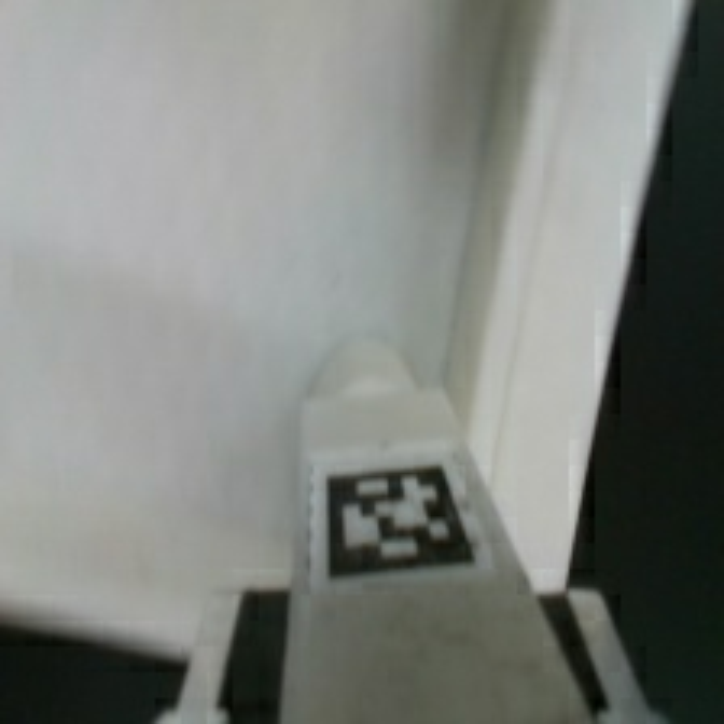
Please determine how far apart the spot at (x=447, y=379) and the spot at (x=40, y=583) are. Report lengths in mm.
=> 98mm
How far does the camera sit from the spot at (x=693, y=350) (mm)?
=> 144mm
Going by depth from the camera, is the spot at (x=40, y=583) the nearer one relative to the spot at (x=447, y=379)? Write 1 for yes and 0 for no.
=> 1
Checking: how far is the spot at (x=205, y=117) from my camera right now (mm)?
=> 125mm
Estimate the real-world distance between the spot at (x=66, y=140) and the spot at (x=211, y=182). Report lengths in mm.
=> 34mm
